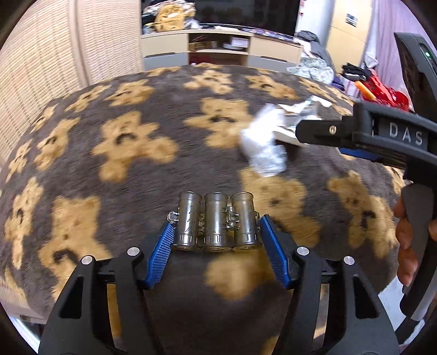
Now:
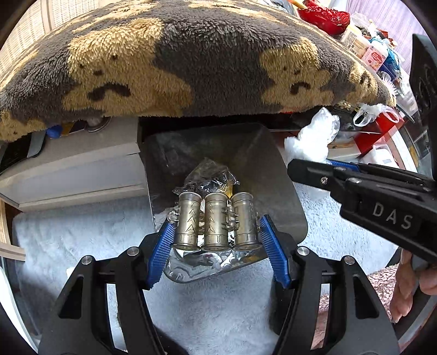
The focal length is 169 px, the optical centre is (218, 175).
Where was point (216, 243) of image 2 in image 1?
moved
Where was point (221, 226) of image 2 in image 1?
moved
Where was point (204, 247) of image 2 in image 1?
on the gripper
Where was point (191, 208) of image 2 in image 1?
moved
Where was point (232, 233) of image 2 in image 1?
moved
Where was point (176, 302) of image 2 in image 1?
out of view
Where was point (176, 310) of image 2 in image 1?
out of view
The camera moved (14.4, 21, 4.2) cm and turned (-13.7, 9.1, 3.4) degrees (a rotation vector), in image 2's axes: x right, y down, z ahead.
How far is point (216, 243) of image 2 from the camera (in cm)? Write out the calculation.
Same point in image 1: it moved, so can't triangulate
Estimated depth ~ 9.7 cm
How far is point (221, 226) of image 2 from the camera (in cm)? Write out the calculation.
Same point in image 1: it moved, so can't triangulate
Estimated depth ~ 10.5 cm
